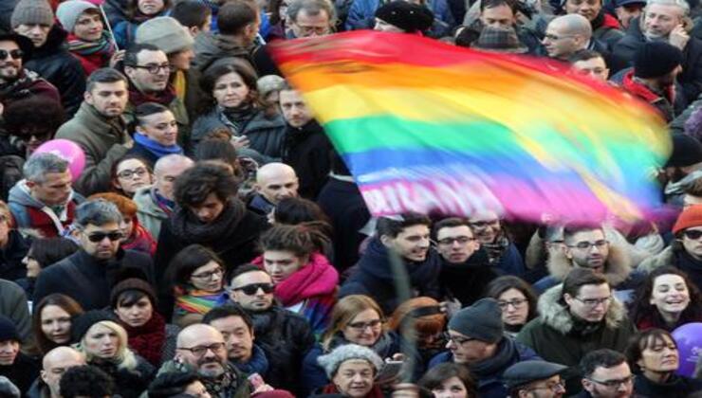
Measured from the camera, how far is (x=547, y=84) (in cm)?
1420

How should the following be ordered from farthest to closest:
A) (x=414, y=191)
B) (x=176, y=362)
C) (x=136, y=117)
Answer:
(x=136, y=117) > (x=176, y=362) > (x=414, y=191)

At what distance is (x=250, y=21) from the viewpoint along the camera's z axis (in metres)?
23.1

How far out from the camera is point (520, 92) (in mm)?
14078

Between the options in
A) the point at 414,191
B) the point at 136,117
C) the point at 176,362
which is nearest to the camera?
the point at 414,191

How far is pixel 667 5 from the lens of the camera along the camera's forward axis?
80.4ft

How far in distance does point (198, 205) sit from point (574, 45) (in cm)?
549

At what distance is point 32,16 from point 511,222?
176 inches

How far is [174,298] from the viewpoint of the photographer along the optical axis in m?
18.5

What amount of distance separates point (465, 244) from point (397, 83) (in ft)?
17.5

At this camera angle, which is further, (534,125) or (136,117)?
(136,117)

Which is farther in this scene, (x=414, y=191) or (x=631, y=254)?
(x=631, y=254)

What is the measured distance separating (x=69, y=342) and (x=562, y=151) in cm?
503

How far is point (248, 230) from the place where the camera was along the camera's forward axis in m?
19.2

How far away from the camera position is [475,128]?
1379 centimetres

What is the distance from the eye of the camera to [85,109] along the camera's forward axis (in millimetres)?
20875

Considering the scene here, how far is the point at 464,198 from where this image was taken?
13.4 meters

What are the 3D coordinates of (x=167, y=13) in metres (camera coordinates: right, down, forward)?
(-1.56, -1.58, 23.86)

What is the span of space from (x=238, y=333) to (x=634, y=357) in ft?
8.52

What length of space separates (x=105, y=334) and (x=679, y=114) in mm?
7569

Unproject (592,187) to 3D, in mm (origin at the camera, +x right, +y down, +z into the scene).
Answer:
(1170, -57, 13586)

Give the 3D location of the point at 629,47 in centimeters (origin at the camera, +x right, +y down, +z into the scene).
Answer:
(243, -132, 2447)

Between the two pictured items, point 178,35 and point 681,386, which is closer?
point 681,386
